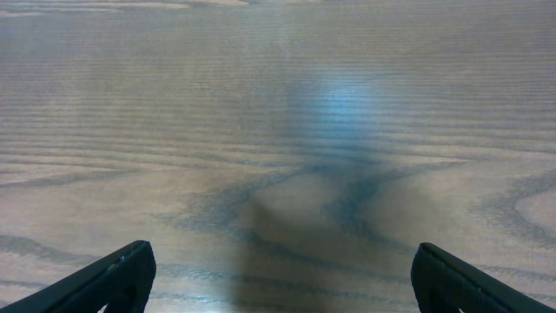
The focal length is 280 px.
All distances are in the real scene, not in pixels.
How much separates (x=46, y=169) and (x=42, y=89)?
0.09m

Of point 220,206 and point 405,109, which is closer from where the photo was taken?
point 220,206

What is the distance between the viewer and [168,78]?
25.2 cm

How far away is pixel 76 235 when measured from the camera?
199 millimetres

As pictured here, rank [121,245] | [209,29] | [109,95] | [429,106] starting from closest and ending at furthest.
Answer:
[121,245] → [429,106] → [109,95] → [209,29]

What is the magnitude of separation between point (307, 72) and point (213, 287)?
7.21 inches

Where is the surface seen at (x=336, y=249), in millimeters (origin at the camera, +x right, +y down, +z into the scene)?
(37, 61, 187)

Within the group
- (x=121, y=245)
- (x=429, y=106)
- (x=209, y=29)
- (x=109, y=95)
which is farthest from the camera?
(x=209, y=29)

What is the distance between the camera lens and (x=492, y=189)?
19.7cm

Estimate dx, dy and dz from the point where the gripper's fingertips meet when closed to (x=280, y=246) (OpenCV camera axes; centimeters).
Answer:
(0.1, 2.6, 9.4)

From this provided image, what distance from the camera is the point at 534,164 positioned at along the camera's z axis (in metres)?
0.20

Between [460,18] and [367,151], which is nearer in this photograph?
[367,151]

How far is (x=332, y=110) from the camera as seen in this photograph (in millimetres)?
229

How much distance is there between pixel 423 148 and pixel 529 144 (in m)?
0.08

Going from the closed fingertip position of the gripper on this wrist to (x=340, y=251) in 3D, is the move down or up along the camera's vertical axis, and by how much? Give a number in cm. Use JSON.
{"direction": "down", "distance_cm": 2.9}

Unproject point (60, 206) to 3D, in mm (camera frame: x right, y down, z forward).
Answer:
(-164, 37, 209)

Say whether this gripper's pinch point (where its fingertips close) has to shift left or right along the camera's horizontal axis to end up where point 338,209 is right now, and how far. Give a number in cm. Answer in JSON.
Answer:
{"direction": "right", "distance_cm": 4.2}

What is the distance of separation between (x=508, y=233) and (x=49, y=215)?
32.3cm

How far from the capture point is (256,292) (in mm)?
179

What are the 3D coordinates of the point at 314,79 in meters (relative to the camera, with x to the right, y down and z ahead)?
(0.030, -0.067, 0.242)

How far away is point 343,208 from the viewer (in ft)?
0.65

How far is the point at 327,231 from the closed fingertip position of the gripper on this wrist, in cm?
10.3

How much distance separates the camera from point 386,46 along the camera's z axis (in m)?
0.25

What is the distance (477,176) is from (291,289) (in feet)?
0.51

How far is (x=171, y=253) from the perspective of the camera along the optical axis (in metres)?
0.19

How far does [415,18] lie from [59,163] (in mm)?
336

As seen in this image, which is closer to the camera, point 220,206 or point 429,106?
point 220,206
